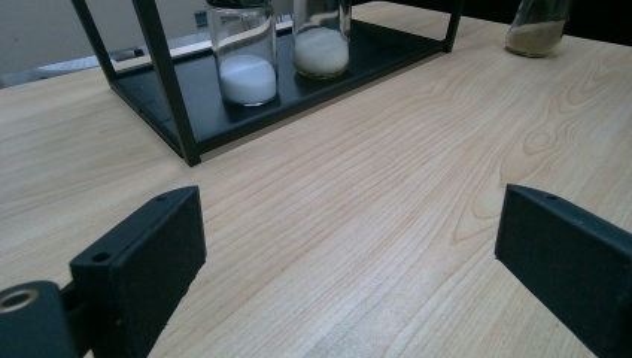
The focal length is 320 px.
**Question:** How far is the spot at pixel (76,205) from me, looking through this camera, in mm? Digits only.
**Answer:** 217

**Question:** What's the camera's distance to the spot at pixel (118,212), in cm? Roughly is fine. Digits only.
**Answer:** 21

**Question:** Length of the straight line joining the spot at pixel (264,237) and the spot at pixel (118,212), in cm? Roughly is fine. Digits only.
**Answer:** 10

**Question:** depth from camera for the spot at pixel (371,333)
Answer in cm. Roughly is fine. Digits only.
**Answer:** 15

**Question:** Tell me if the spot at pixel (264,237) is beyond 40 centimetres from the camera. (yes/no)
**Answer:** No

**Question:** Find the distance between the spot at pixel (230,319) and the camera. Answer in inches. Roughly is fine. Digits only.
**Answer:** 6

